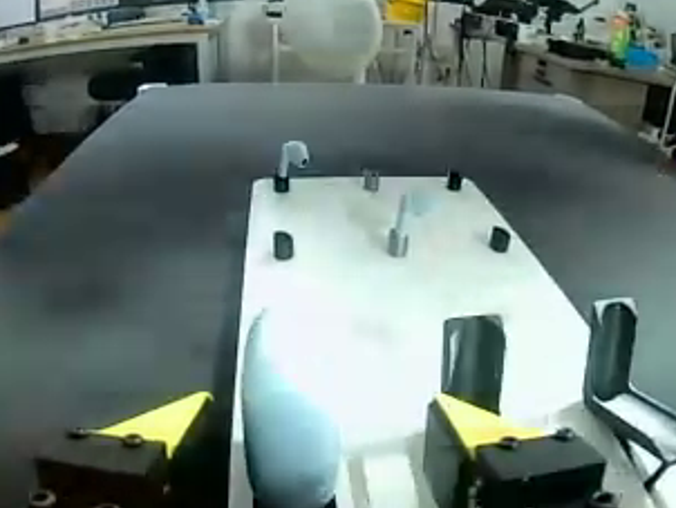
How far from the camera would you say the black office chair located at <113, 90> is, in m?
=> 1.76 metres.
